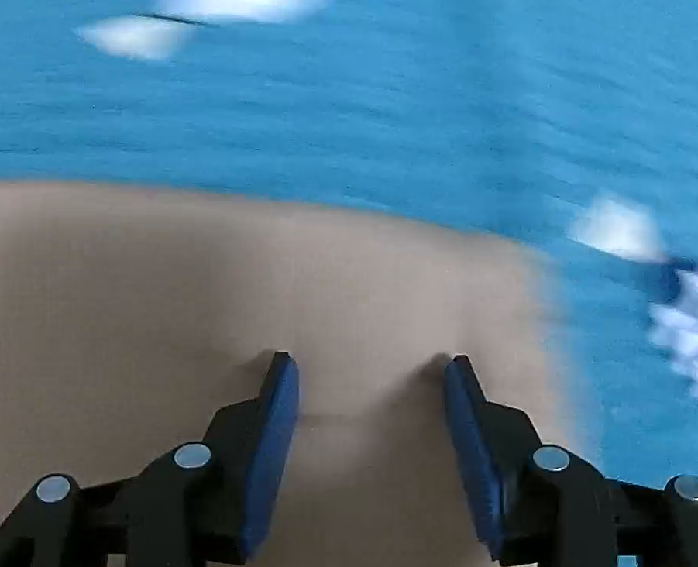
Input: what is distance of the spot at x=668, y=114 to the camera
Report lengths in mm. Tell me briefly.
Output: 202 mm.
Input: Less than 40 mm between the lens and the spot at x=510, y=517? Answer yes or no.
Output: No
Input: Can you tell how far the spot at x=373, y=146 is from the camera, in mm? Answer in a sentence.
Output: It's about 174 mm away.
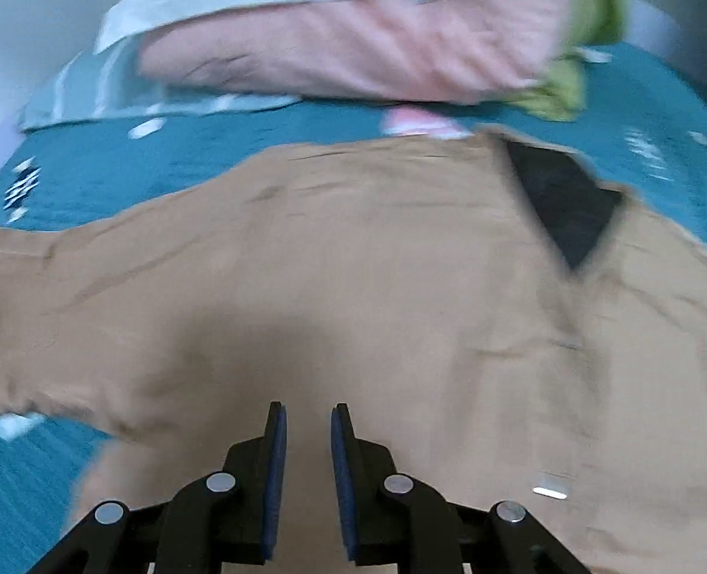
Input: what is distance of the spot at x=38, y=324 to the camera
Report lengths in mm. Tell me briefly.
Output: 194 mm.
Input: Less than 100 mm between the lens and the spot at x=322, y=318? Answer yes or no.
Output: No
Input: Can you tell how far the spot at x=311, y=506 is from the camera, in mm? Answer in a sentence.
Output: It's about 134 mm away.
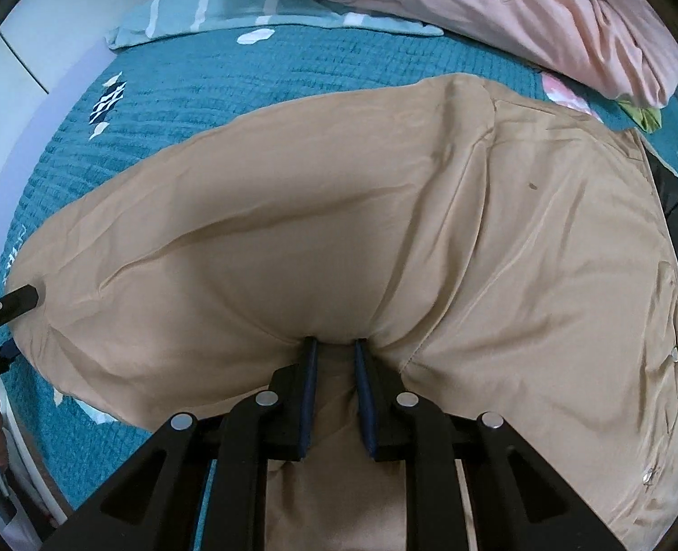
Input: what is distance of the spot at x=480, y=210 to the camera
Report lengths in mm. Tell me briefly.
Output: 114 mm.
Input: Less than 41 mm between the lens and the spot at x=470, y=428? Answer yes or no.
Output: No
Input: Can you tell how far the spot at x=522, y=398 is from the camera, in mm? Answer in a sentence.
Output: It's about 94 mm away.
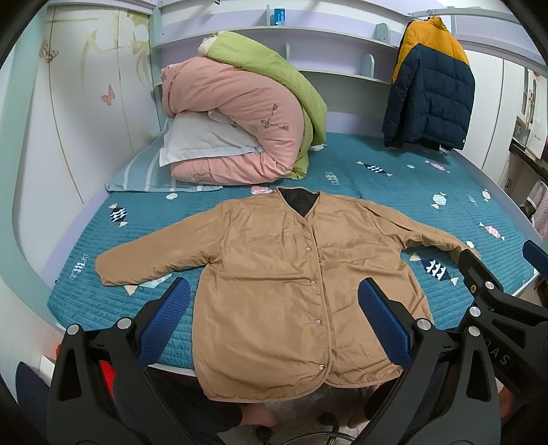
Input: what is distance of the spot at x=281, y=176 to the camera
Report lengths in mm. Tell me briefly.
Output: 667 mm.
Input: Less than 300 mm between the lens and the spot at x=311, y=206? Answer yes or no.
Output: No
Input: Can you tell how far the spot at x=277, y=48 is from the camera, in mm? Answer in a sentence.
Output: It's about 787 mm away.
